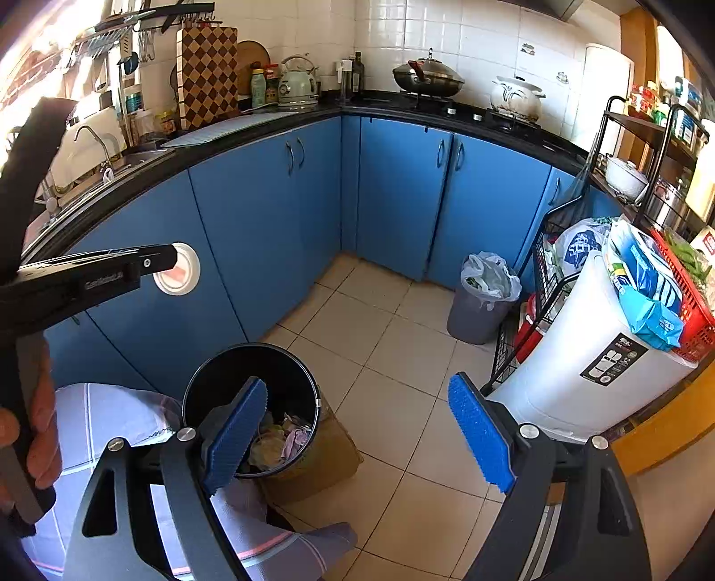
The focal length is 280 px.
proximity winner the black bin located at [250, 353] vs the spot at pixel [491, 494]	The black bin located at [250, 353].
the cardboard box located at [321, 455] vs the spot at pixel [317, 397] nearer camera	The spot at pixel [317, 397].
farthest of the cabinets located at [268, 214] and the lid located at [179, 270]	The cabinets.
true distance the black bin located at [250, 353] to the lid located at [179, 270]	285 mm.
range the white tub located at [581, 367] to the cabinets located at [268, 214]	910 mm.
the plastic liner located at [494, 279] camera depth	915 mm.
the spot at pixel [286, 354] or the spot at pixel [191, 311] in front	The spot at pixel [286, 354].
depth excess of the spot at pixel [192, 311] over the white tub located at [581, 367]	298 mm.
